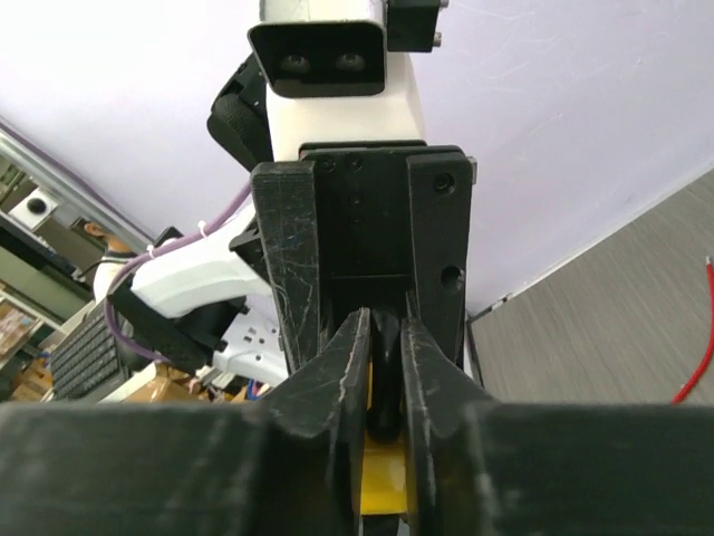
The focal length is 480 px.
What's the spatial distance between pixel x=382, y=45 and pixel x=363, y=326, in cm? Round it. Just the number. 9
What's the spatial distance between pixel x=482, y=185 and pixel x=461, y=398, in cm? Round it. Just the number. 68
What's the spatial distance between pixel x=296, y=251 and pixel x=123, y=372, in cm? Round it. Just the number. 71
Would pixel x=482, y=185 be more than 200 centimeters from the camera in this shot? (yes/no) no
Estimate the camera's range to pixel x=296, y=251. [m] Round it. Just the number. 0.17
